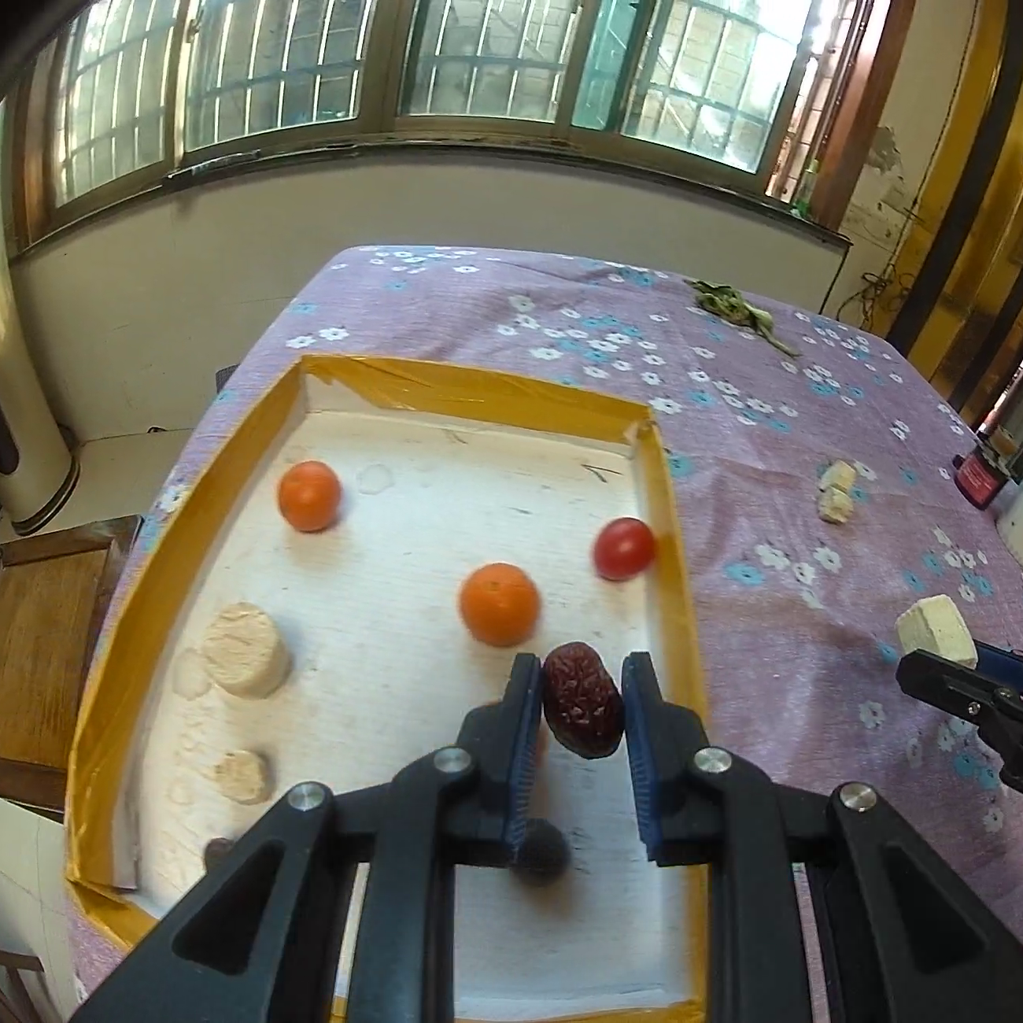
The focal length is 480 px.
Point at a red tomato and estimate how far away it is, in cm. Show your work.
Location: (623, 544)
Edge pixels: (593, 549), (655, 549)
Span in the image = 655 - 593 = 62 px
Actual span ≈ 3.0 cm
Depth = focal length · actual span / span in the image = 480 · 3.0 / 62 = 23.2 cm
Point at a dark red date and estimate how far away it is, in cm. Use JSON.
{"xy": [584, 712], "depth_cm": 10.4}
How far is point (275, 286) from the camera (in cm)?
97.9
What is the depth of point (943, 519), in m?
0.367
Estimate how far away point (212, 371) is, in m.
1.101
